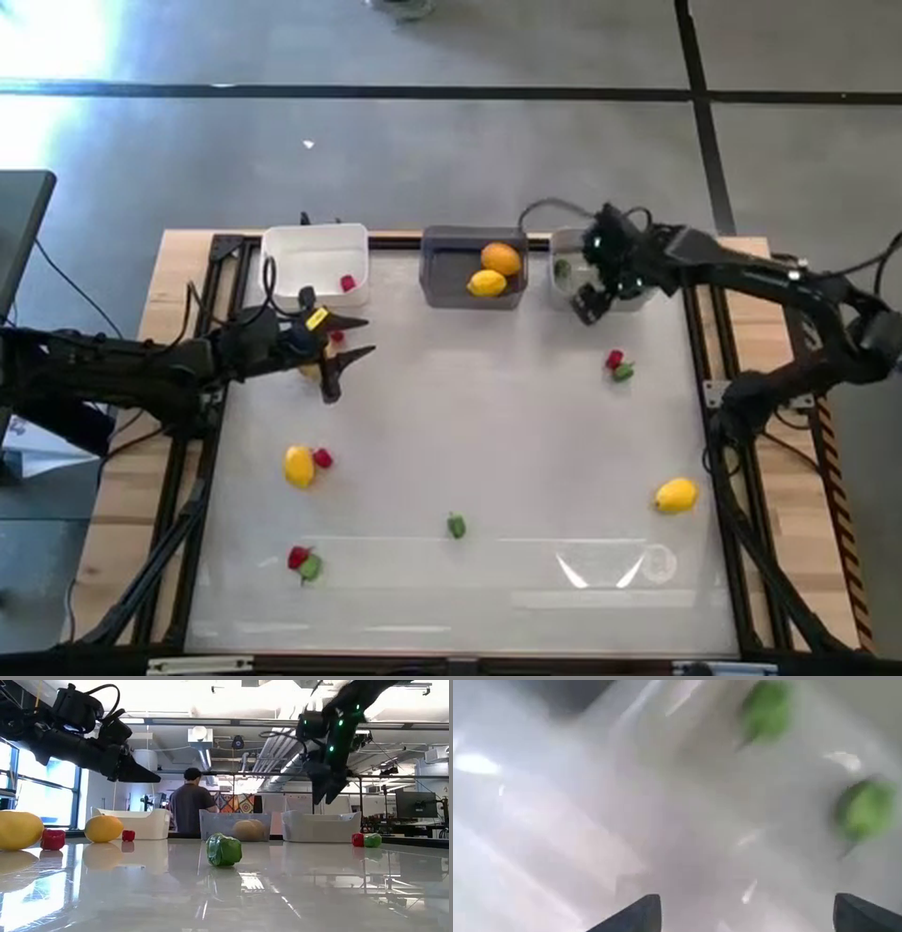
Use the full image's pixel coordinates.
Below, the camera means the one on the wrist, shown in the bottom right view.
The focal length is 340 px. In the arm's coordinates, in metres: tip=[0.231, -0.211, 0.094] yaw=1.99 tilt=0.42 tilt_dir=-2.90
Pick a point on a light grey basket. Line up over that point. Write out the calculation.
Light grey basket: at (882, 756)
Going straight down, the gripper lands at: (725, 890)
Error right in the image ≈ 0.102 m
Error up in the image ≈ 0.086 m
Image right, in the arm's axes = (cos(yaw), sin(yaw)) = (cos(1.99), sin(1.99)) = (-0.407, 0.913)
Image up, in the arm's axes = (-sin(yaw), cos(yaw)) = (-0.913, -0.407)
Move = error right × image right + error up × image up = 0.102 × (-0.407, 0.913) + 0.086 × (-0.913, -0.407) = (-0.120, 0.058) m
Target = tip + move = (0.231, -0.211) + (-0.120, 0.058) = (0.111, -0.153) m
Length of the move = √((-0.120)² + 0.058²) = 0.133 m
Already lined up (within 0.02 m)? 0.133 ≥ 0.02, so no
